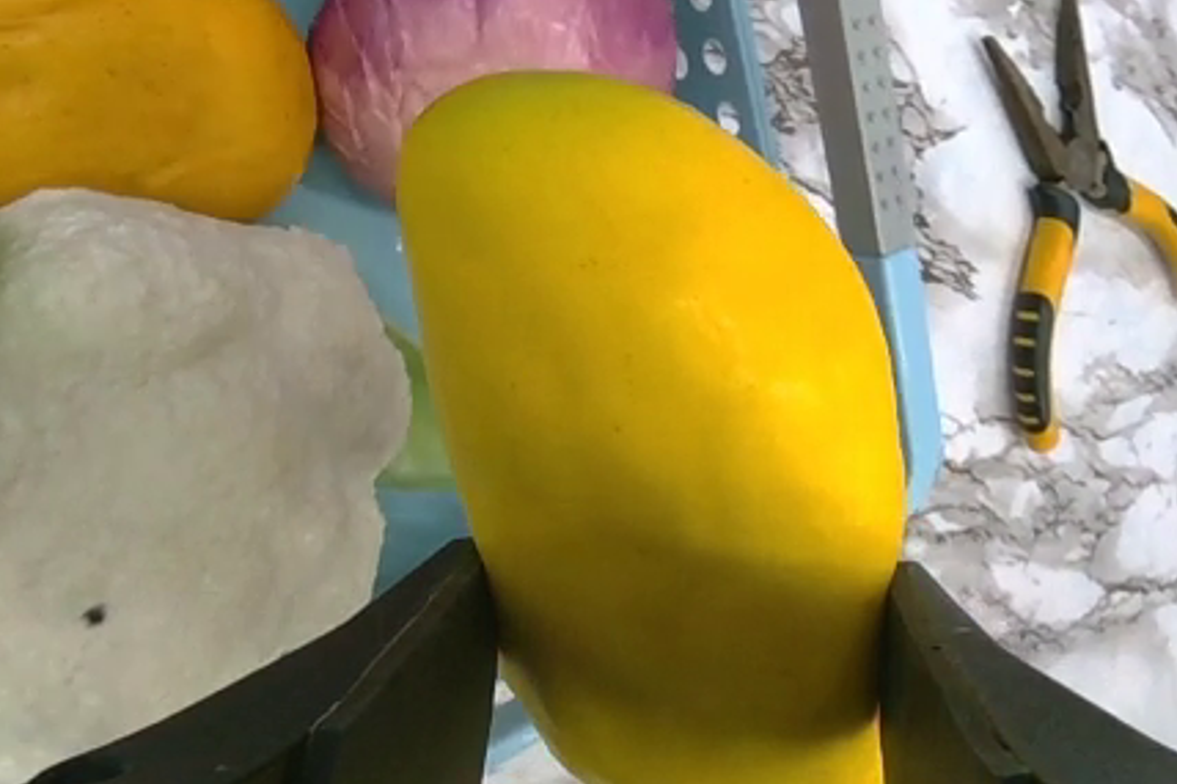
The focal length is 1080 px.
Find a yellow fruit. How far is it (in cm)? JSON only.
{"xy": [655, 347], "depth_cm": 11.1}
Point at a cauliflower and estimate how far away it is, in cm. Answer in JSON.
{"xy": [111, 463], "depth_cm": 15.7}
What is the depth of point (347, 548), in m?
0.200
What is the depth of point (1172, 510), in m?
0.482
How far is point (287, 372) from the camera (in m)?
0.183
